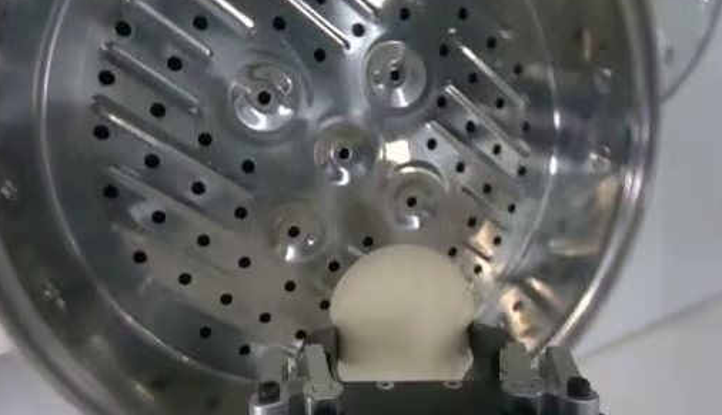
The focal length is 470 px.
What's the z-distance of the perforated tray @ [310, 159] from the camera, in metres? Return JSON.
Answer: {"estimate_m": 0.26}
the spot at pixel [114, 362] further from lens than the spot at pixel [494, 27]
Return JSON.
Answer: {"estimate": false}
I want to know how far the spot at pixel [318, 193] is from the camera. Answer in metres. Return JSON.
Answer: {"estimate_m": 0.27}
Give the depth of the spot at pixel [14, 80] relative to the camera. Answer in metres. Return JSON.
Answer: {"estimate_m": 0.20}
At what distance from the camera does the spot at pixel [171, 17] appear, in metres? Return JSON.
Answer: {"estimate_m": 0.22}
What is the distance between the camera and the spot at pixel [236, 253], in metres? Return JSON.
Answer: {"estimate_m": 0.26}
